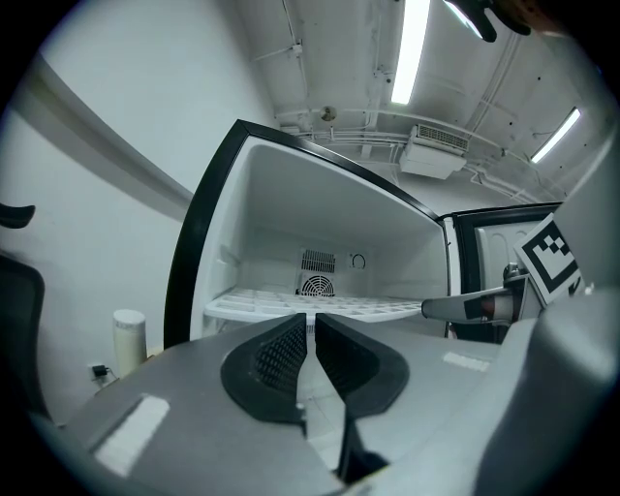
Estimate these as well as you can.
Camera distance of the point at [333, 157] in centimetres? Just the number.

15.1

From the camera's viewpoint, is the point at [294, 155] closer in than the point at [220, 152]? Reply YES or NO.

NO

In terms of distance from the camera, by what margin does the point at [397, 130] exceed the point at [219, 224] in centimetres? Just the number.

144.2

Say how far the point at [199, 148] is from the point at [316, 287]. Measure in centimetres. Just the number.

99.0

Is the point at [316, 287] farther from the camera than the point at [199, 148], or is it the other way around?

point at [199, 148]

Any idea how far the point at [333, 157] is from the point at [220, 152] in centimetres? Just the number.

11.7

